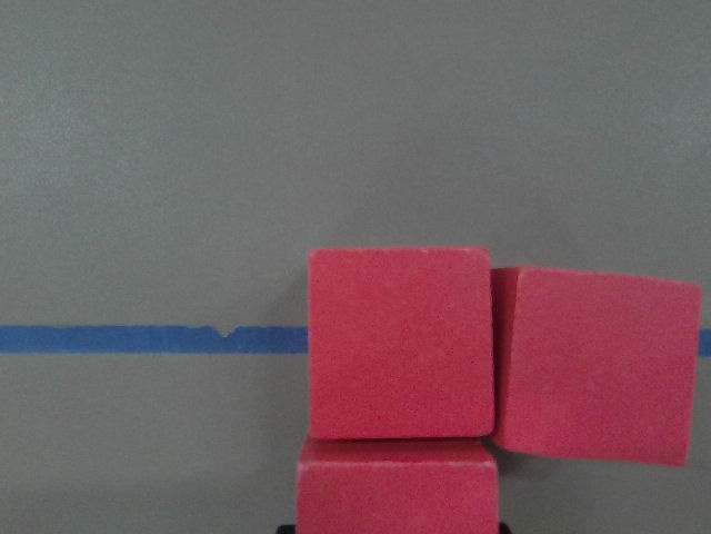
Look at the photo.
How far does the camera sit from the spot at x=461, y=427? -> 13.6 centimeters or so.
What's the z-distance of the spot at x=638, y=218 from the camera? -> The spot at x=638, y=218 sits about 19.3 centimeters away.
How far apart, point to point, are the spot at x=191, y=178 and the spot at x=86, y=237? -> I'd say 4.4 centimeters.
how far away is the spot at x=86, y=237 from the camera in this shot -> Looks like 18.8 centimeters.
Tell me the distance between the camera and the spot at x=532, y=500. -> Looks like 18.7 centimeters.
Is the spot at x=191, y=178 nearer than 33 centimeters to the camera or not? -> yes
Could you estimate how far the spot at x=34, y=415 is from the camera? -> Somewhere near 18.4 centimeters.
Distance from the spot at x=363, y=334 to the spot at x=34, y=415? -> Best guess: 13.1 centimeters.
